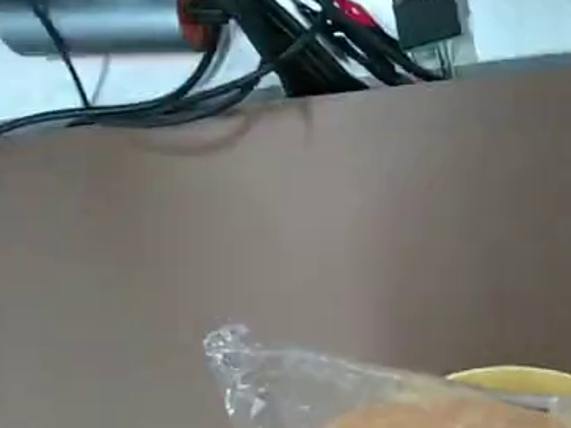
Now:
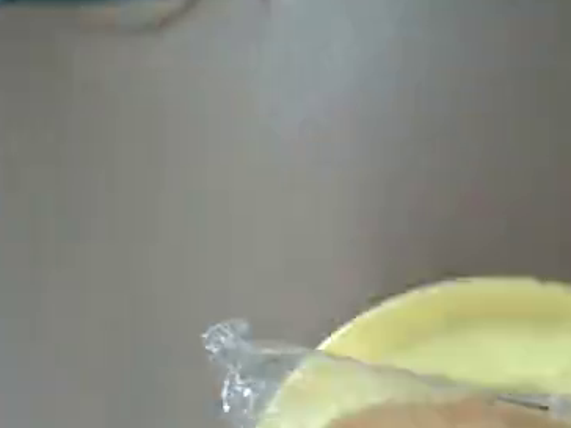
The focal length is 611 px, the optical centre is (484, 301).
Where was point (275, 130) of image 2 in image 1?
[315, 238]
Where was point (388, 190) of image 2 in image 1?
[413, 291]
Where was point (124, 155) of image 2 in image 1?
[181, 257]
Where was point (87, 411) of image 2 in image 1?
out of view
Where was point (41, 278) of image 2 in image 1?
[102, 363]
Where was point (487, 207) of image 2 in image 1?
[497, 307]
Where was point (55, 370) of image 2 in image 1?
out of view
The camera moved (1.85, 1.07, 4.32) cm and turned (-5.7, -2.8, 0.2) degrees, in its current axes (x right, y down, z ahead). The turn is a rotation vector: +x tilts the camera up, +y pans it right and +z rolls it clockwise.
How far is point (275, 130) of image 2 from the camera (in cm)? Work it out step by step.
Same point in image 1: (315, 238)
Lens distortion: small
Corrected for the turn = (315, 238) rotated by (5.7, 2.8, -0.2) degrees = (344, 177)
Parallax in x = 344 - 275 = 69 px
Pixels from centre = 344 - 484 = -140 px
Depth = (focal length · move right - pixels from centre · move ahead) / parallax = (611 · 1.85 - (-140) · 4.32) / 69 = (1130.35 - (-604.8)) / 69 = 1735.15 / 69 = 25.1 cm
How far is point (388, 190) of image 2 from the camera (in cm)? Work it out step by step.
Same point in image 1: (413, 291)
Lens distortion: small
Corrected for the turn = (413, 291) rotated by (5.7, 2.8, -0.2) degrees = (443, 230)
Parallax in x = 443 - 388 = 55 px
Pixels from centre = 443 - 484 = -41 px
Depth = (focal length · move right - pixels from centre · move ahead) / parallax = (611 · 1.85 - (-41) · 4.32) / 55 = (1130.35 - (-177.12)) / 55 = 1307.47 / 55 = 23.8 cm
